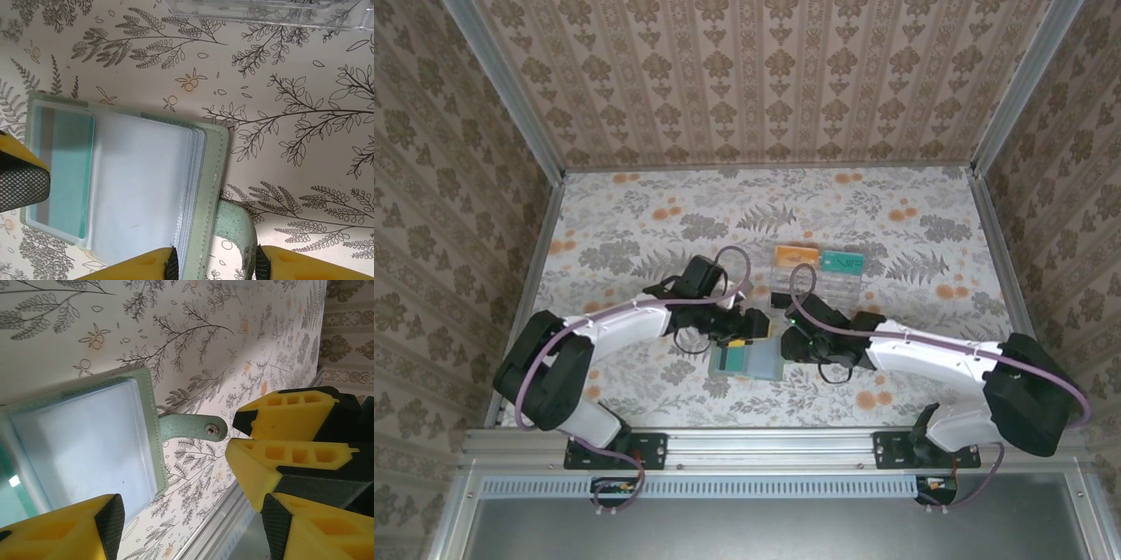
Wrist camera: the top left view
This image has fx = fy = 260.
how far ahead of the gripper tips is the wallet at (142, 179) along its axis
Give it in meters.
~0.069 m
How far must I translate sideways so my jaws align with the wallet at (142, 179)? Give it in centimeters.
4.4 cm to the left
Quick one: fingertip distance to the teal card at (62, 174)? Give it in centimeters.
~14.1 cm
